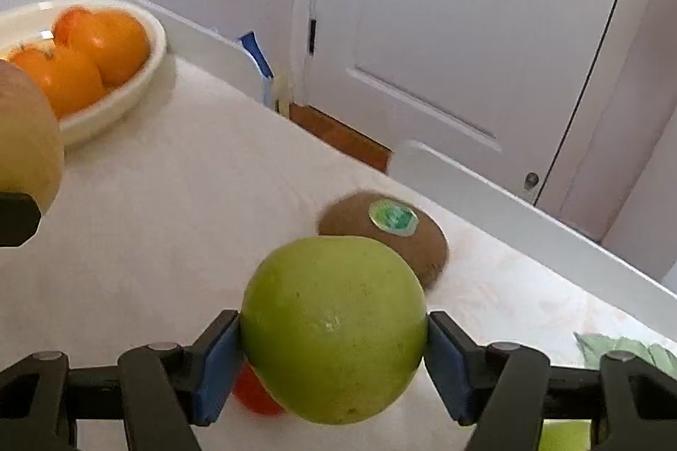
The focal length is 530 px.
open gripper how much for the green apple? ~4.5cm
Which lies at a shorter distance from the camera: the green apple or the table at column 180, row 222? the green apple
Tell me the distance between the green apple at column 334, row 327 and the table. ~17.6cm
